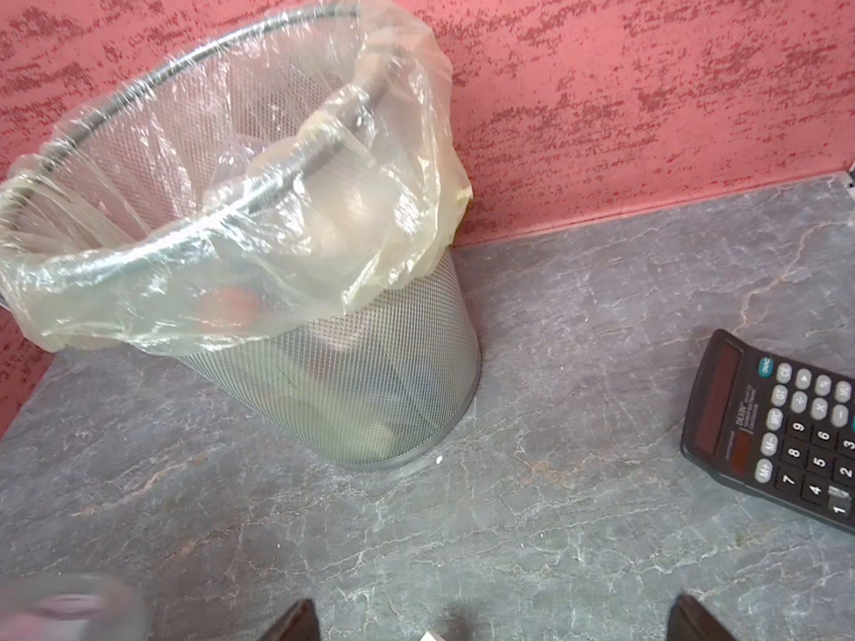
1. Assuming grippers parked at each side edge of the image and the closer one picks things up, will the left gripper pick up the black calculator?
no
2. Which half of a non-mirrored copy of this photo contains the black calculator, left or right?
right
